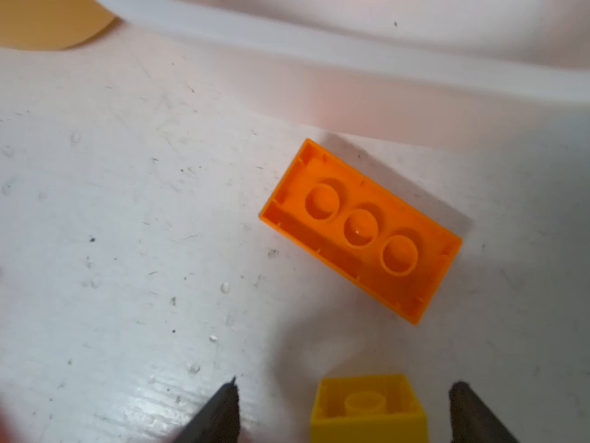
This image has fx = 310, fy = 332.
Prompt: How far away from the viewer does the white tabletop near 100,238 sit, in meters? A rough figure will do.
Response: Roughly 0.13 meters.

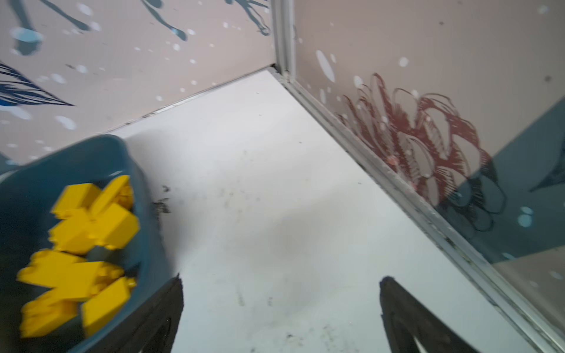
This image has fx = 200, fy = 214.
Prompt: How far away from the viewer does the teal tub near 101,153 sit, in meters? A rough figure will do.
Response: Roughly 0.29 meters.

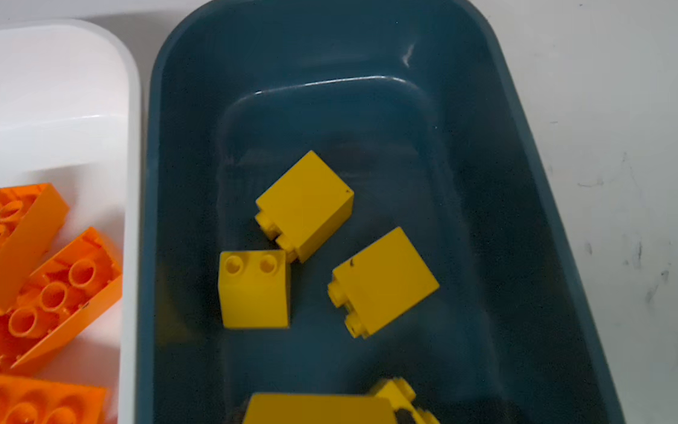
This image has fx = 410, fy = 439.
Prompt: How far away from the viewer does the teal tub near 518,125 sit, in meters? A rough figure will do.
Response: Roughly 0.18 meters.

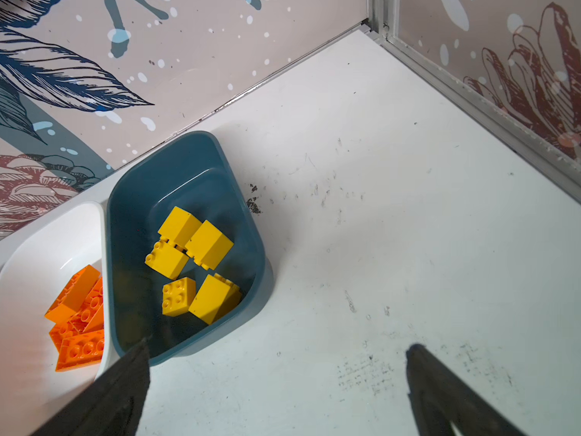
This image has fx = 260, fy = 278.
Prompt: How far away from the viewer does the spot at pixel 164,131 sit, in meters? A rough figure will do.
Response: Roughly 0.48 meters.

